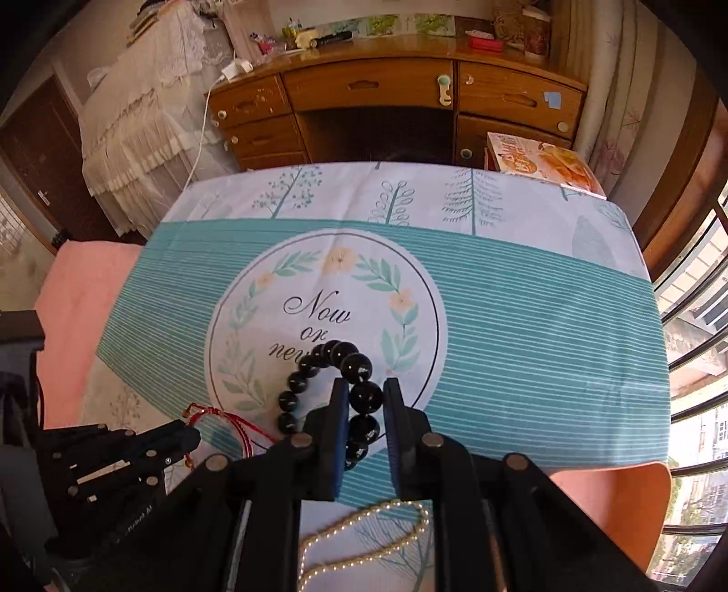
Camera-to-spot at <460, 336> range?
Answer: Approx. 7.5 inches.
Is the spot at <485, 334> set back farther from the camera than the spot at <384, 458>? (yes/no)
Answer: Yes.
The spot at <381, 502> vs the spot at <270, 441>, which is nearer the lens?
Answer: The spot at <381, 502>.
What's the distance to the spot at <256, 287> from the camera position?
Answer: Approx. 9.5 inches.
